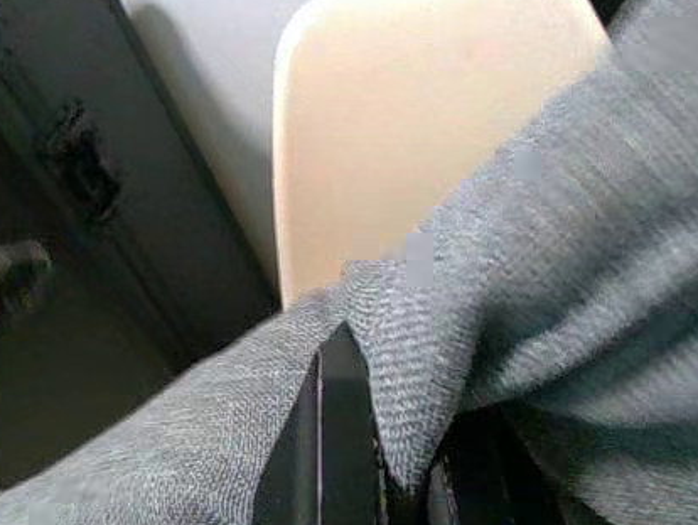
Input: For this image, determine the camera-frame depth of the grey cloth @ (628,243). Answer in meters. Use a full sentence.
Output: The z-distance from the camera to the grey cloth @ (628,243) is 0.064 meters.
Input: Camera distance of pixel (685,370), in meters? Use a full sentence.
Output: The camera is separated from pixel (685,370) by 0.069 meters.
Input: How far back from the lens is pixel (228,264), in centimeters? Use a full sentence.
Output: From where the picture was taken, pixel (228,264) is about 91.3 centimeters away.
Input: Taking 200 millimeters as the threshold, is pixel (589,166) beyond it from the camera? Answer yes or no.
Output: No.
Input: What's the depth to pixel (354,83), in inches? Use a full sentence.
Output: Pixel (354,83) sits 18.8 inches from the camera.
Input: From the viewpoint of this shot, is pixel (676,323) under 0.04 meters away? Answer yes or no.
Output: No.
